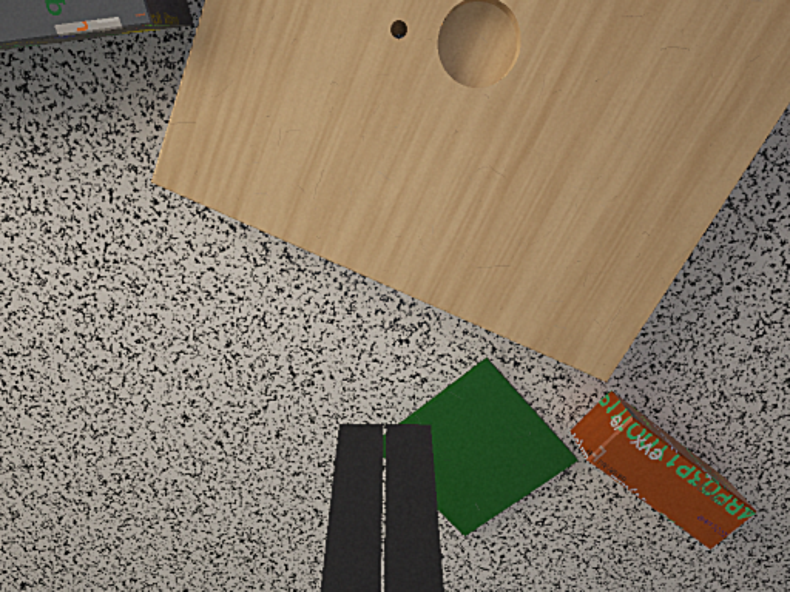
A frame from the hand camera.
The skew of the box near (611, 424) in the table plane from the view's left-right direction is 38°.
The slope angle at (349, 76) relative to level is 0°.
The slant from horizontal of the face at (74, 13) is 10°.
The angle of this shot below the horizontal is 72°.
